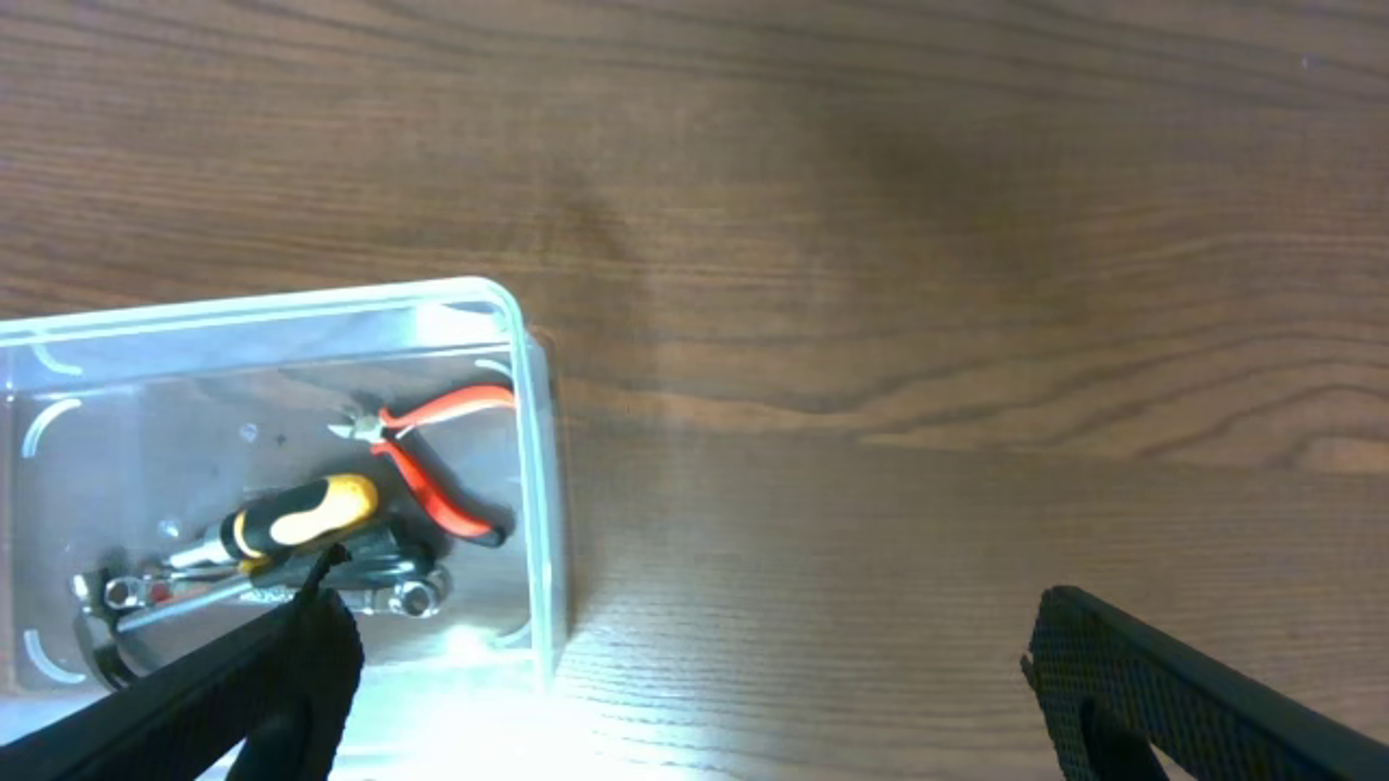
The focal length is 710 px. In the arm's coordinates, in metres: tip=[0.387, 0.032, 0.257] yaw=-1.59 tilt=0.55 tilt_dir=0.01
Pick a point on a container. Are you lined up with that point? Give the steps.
Container: at (176, 402)
Going straight down, the gripper lands at: (700, 520)
Error right in the image ~ -0.280 m
Error up in the image ~ 0.059 m
Image right, in the arm's axes = (cos(yaw), sin(yaw)) = (cos(-1.59), sin(-1.59)) = (-0.019, -1.000)
Image up, in the arm's axes = (-sin(yaw), cos(yaw)) = (1.000, -0.019)
Move = error right * image right + error up * image up = -0.280 * (-0.019, -1.000) + 0.059 * (1.000, -0.019) = (0.064, 0.279) m
Target = tip + move = (0.387, 0.032) + (0.064, 0.279) = (0.451, 0.311) m
Length of the move = sqrt(0.064**2 + 0.279**2) = 0.286 m
Lined up (within 0.02 m)? 0.286 >= 0.02, so no
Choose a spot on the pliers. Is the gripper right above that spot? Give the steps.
Pliers: at (378, 430)
Going straight down, the gripper lands at: (700, 520)
Error right in the image ~ -0.167 m
Error up in the image ~ 0.044 m
Image right, in the arm's axes = (cos(yaw), sin(yaw)) = (cos(-1.59), sin(-1.59)) = (-0.019, -1.000)
Image up, in the arm's axes = (-sin(yaw), cos(yaw)) = (1.000, -0.019)
Move = error right * image right + error up * image up = -0.167 * (-0.019, -1.000) + 0.044 * (1.000, -0.019) = (0.047, 0.166) m
Target = tip + move = (0.387, 0.032) + (0.047, 0.166) = (0.434, 0.198) m
Length of the move = sqrt(0.047**2 + 0.166**2) = 0.173 m
Lined up (within 0.02 m)? 0.173 >= 0.02, so no
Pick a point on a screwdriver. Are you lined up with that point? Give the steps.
Screwdriver: at (330, 502)
Going straight down, the gripper lands at: (700, 520)
Error right in the image ~ -0.171 m
Error up in the image ~ 0.009 m
Image right, in the arm's axes = (cos(yaw), sin(yaw)) = (cos(-1.59), sin(-1.59)) = (-0.019, -1.000)
Image up, in the arm's axes = (-sin(yaw), cos(yaw)) = (1.000, -0.019)
Move = error right * image right + error up * image up = -0.171 * (-0.019, -1.000) + 0.009 * (1.000, -0.019) = (0.012, 0.171) m
Target = tip + move = (0.387, 0.032) + (0.012, 0.171) = (0.399, 0.203) m
Length of the move = sqrt(0.012**2 + 0.171**2) = 0.171 m
Lined up (within 0.02 m)? 0.171 >= 0.02, so no
